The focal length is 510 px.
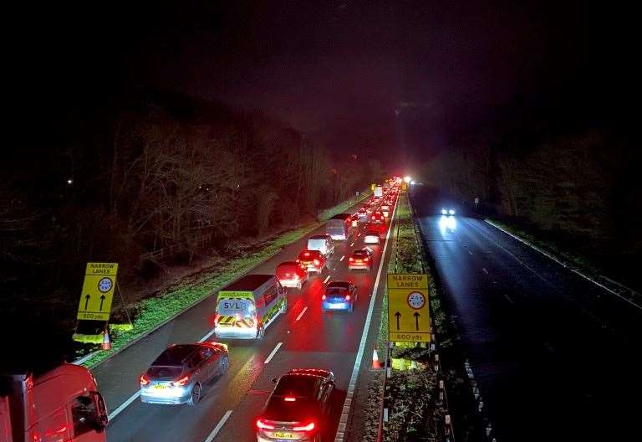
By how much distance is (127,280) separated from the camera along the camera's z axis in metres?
27.0

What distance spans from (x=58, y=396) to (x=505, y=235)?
164 feet

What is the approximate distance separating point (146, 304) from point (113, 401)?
11.7 meters

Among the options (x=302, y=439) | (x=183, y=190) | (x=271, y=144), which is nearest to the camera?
(x=302, y=439)

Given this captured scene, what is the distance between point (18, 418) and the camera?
281 inches

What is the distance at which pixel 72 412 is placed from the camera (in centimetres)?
856

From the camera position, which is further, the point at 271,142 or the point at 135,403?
the point at 271,142

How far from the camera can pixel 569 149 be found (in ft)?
136

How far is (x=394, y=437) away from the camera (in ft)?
37.7

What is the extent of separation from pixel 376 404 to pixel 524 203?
173 feet

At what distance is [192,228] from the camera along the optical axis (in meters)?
36.6

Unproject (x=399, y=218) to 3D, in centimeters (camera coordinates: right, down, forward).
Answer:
(1029, -27, 6669)

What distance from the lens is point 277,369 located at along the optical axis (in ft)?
52.9

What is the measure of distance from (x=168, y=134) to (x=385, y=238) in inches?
916

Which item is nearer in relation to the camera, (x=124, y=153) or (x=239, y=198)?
(x=124, y=153)

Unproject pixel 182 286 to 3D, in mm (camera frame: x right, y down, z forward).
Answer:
(-7964, 3778, 29484)

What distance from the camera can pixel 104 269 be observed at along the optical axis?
1753 centimetres

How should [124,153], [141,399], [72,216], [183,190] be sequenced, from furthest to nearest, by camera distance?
[183,190], [124,153], [72,216], [141,399]

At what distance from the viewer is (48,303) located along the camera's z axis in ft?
62.5

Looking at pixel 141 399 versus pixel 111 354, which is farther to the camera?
pixel 111 354

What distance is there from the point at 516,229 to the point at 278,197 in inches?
1077

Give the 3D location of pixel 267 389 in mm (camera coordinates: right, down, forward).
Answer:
(-1536, 4797, 14586)

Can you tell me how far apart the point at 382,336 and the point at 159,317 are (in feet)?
32.8
